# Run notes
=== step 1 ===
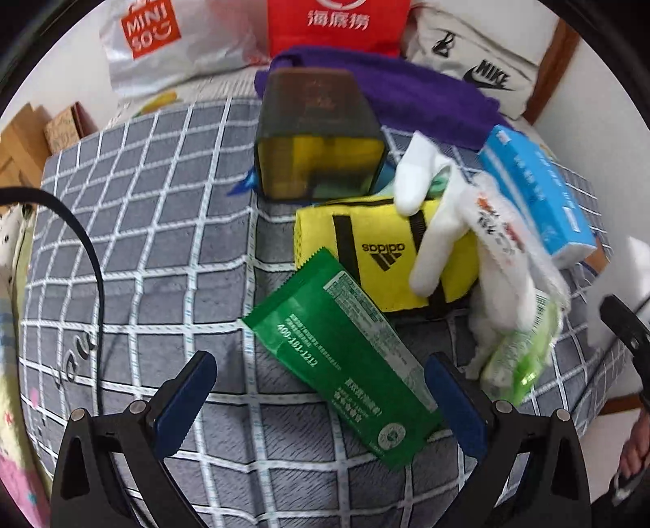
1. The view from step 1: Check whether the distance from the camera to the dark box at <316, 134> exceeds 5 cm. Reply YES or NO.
YES.
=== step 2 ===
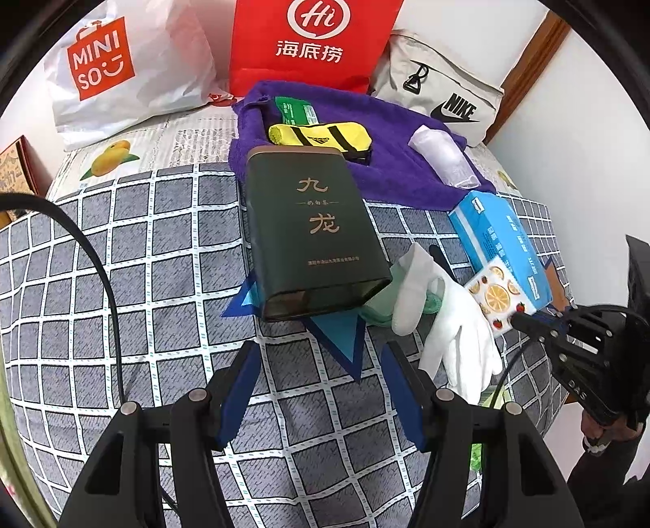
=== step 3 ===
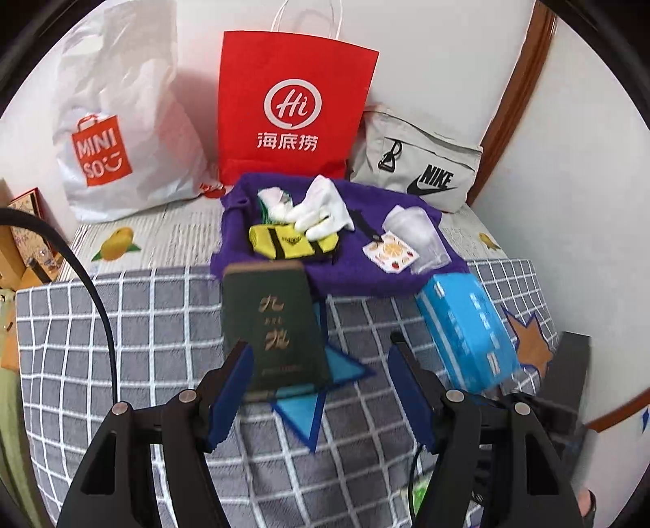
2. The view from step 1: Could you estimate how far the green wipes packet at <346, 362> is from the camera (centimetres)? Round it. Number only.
12
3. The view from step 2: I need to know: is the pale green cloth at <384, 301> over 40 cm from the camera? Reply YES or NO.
NO.
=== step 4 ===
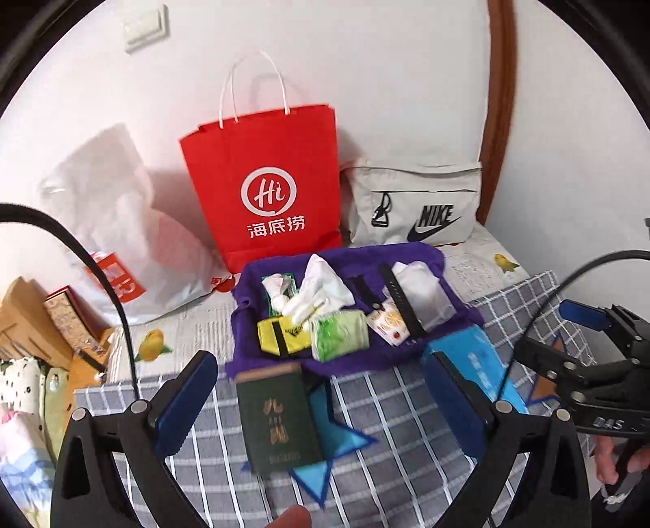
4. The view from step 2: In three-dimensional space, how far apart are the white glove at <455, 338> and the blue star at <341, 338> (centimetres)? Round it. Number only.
9
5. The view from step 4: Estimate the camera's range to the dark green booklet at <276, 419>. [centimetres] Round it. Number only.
23
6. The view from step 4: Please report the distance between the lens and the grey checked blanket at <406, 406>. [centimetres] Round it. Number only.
29
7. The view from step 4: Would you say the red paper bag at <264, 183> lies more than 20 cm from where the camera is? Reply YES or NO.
YES.
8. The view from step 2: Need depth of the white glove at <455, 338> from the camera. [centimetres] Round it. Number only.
17
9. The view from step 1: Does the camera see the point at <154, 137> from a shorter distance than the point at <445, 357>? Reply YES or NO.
NO.
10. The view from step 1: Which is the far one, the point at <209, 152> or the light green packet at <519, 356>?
point at <209, 152>
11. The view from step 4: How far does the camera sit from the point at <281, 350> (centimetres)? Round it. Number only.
32
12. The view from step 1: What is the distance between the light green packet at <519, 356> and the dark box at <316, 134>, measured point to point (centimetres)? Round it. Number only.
17
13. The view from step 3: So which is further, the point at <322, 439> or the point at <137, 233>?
point at <137, 233>
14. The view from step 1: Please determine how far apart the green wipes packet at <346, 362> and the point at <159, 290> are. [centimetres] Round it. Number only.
12
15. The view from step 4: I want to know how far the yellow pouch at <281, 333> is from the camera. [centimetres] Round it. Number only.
34
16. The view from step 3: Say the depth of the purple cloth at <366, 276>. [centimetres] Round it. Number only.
28
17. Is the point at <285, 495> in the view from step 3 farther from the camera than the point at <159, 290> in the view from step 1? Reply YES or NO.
YES.
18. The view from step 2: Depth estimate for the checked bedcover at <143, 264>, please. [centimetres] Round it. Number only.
16
